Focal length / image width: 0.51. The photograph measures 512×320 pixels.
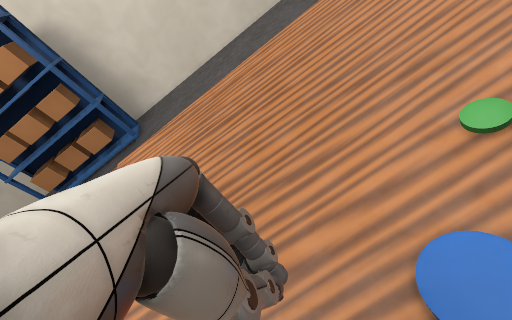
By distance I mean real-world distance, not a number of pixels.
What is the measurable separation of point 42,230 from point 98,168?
4.17m

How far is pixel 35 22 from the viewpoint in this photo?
125.12 inches

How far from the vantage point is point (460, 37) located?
13.43 inches

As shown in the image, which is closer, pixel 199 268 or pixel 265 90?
pixel 199 268

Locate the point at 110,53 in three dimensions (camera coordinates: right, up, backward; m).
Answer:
(-1.940, 1.420, -3.560)

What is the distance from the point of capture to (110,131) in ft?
11.68

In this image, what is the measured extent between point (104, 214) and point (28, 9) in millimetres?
4366

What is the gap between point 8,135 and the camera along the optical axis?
10.361 feet

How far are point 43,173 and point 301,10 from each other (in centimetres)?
378.6

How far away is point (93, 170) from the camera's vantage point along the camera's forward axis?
3.54 metres

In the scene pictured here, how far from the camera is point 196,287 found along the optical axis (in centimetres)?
8.4

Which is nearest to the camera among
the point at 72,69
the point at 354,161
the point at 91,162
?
the point at 354,161

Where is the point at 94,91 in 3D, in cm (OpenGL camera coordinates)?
(-200.5, 85.0, -331.4)

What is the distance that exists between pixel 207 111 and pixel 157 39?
11.664 ft

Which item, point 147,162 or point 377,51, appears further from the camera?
point 377,51

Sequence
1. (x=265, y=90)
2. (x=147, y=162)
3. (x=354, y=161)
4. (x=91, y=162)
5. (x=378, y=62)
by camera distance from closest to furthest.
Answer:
(x=147, y=162) < (x=354, y=161) < (x=378, y=62) < (x=265, y=90) < (x=91, y=162)

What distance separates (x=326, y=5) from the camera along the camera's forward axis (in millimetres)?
650

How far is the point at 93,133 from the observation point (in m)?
3.35

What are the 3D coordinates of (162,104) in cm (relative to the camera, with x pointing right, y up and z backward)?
(-135.0, 80.2, -385.6)

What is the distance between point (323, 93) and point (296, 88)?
70 mm

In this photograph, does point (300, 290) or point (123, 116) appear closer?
point (300, 290)

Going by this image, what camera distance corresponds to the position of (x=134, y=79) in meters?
3.81

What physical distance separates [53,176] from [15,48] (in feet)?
5.10
